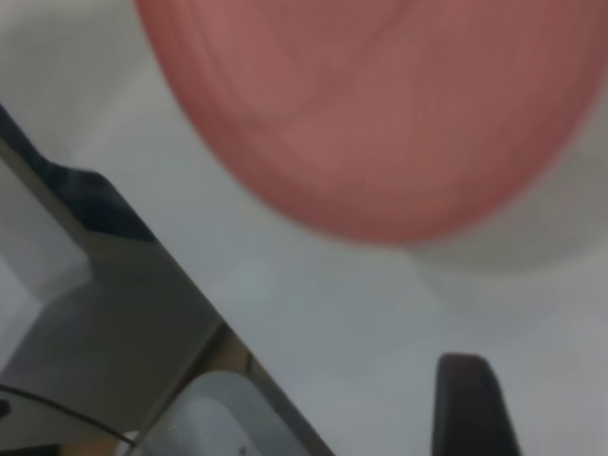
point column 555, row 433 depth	0.328 m
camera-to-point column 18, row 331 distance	1.041 m
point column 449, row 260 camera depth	0.363 m
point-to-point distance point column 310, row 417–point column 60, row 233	0.831 m
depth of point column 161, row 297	1.220 m
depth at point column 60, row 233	1.130 m
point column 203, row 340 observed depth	1.359 m
